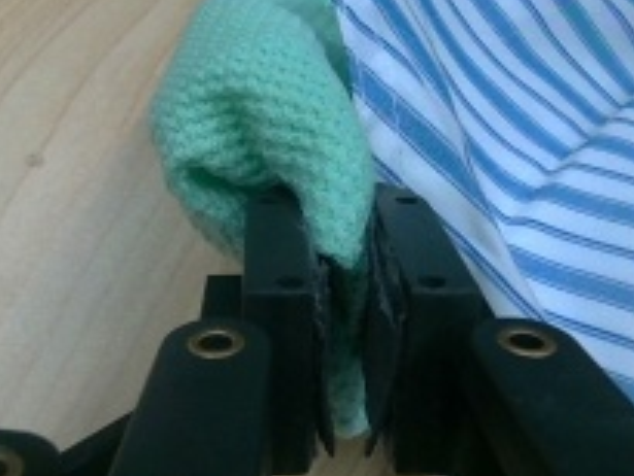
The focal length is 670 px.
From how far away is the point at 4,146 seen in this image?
0.530 ft

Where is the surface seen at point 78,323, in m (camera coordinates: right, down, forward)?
(-0.052, 0.018, 0.142)

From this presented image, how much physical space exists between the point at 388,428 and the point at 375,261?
22 millimetres

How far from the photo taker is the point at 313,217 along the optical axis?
0.09m

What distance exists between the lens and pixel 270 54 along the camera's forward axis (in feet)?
0.32

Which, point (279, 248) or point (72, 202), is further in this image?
point (72, 202)

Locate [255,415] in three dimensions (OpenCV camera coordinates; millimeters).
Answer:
(-6, 17, 63)

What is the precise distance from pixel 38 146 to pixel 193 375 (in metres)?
0.12

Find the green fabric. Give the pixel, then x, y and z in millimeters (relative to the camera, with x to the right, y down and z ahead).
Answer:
[264,112], at (-8, -18, 94)

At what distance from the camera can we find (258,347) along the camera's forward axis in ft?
0.24

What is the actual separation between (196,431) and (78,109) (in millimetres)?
132

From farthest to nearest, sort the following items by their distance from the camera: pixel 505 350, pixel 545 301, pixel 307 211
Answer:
1. pixel 545 301
2. pixel 307 211
3. pixel 505 350

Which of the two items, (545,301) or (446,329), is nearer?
(446,329)

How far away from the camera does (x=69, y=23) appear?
186mm

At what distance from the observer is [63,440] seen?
12.9 cm

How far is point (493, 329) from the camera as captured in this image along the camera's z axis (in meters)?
0.07

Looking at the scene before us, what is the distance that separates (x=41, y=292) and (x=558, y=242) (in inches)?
4.18

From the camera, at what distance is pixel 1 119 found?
0.543 ft
